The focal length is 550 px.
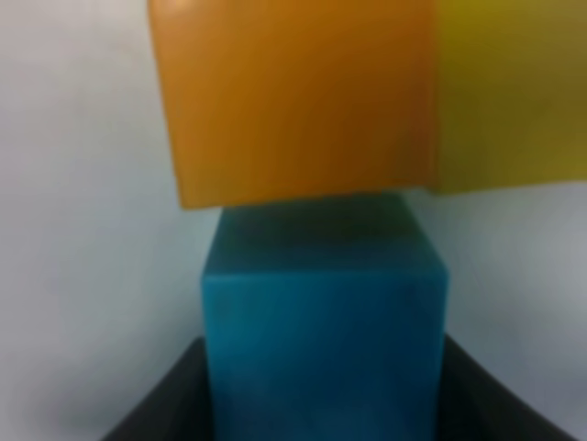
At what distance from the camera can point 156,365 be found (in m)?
0.133

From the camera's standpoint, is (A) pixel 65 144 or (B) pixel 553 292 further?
(B) pixel 553 292

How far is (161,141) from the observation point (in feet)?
0.380

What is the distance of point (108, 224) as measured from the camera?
0.120 metres

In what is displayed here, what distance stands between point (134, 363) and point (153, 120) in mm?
58

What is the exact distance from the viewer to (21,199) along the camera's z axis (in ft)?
0.381

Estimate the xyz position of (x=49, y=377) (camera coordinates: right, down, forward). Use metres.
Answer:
(-0.057, 0.036, 0.131)

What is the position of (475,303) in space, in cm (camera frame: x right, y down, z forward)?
(4.6, 2.0, 13.9)

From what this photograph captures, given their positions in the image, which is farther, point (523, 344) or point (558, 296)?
point (558, 296)

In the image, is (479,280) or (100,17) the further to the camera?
(479,280)

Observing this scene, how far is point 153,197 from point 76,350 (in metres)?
0.042

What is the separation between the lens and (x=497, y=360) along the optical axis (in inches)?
5.74

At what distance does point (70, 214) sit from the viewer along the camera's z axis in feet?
0.389

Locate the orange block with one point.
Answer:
(293, 102)

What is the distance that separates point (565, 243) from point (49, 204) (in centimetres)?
12.0

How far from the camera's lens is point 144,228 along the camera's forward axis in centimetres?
12.2

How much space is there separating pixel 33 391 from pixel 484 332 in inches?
4.38

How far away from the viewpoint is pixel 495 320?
0.142 m
